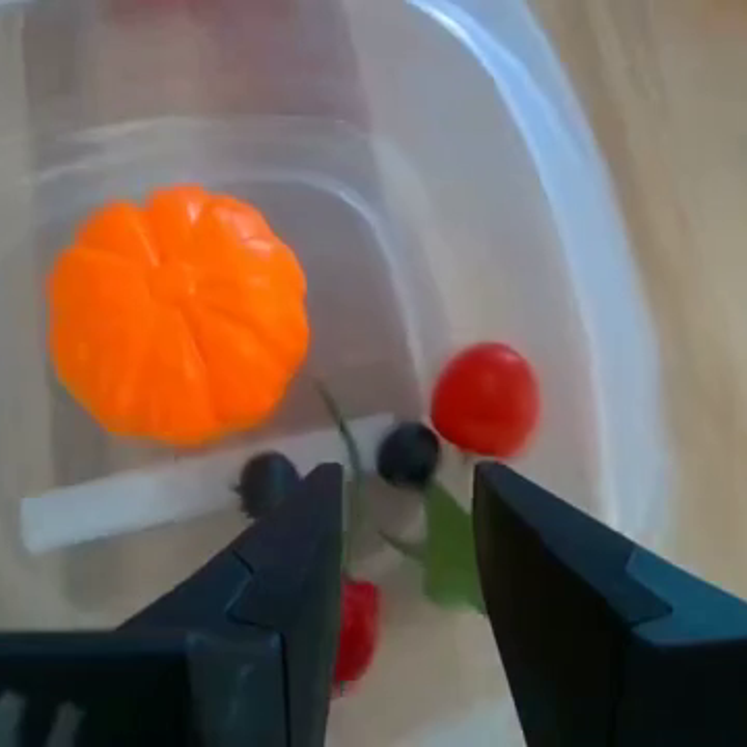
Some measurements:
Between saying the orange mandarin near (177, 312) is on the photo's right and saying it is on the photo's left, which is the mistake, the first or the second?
the first
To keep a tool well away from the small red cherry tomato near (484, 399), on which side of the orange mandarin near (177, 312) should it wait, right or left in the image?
left
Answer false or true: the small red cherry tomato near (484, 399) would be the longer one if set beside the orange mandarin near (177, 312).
false
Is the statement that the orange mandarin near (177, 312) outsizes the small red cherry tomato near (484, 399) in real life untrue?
no
